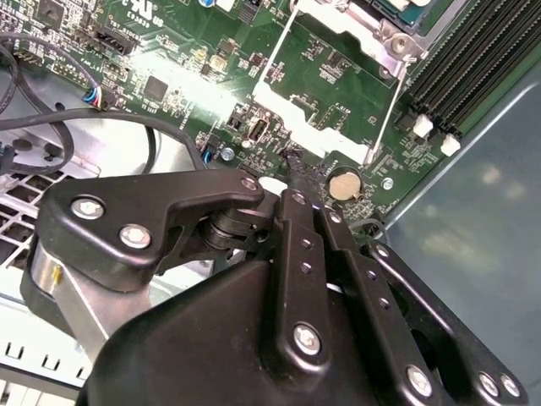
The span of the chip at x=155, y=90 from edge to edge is 1.1 cm.
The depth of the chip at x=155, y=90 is 18.3 cm.
